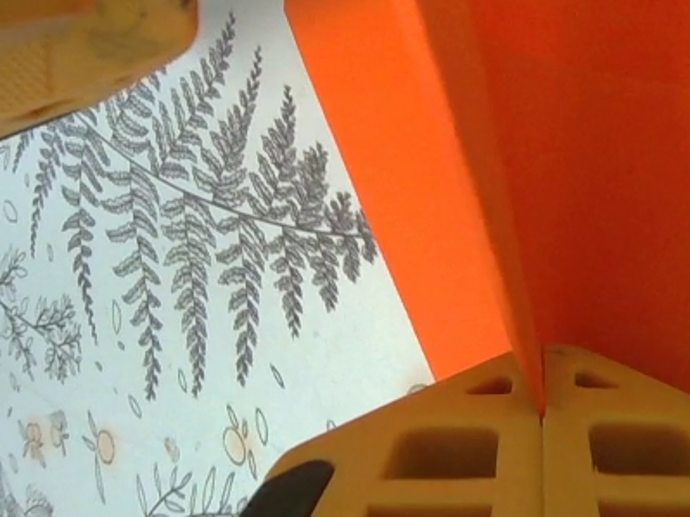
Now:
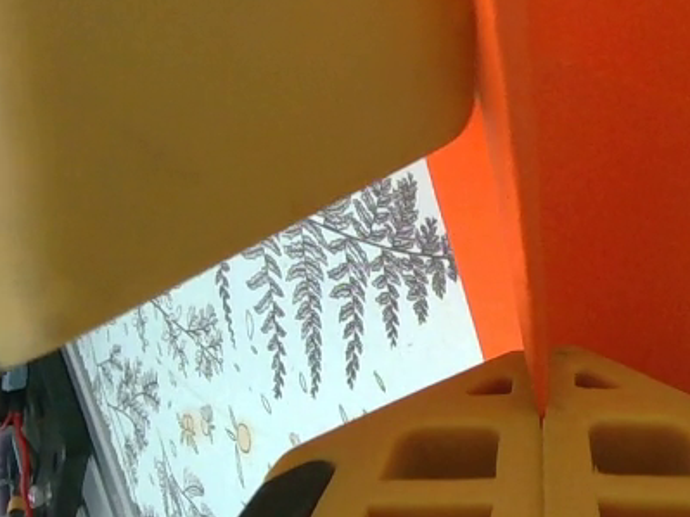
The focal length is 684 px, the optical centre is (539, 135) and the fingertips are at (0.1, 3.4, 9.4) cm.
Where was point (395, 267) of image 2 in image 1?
[298, 248]
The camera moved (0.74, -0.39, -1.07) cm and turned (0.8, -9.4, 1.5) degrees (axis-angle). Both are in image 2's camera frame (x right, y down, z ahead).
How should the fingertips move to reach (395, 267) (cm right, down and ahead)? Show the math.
Match in image 1: (298, 248)
Lens distortion: small
Without the rotation = (298, 248) rotated by (-0.8, 9.4, -1.5) degrees = (421, 257)
Parallax in x = 421 - 395 = 26 px
Pixels from centre = 421 - 539 = -118 px
Depth = (focal length * move right - pixels from centre * move ahead) / parallax = (684 * 0.74 - (-118) * (-1.07)) / 26 = (506.16 - 126.26) / 26 = 379.9 / 26 = 14.6 cm
Right of the camera = (x - centre x) * depth / focal length = (395 - 539) * 14.6 / 684 = -3.1 cm
Down from the camera = (y - centre y) * depth / focal length = (267 - 135) * 14.6 / 684 = 2.8 cm
From the fingertips = (right, down, depth) - fingertips = (-3.1, 2.8, 14.6) - (0.1, 3.4, 9.4) = (-3.2, -0.6, 5.2) cm
Between the fingers? no
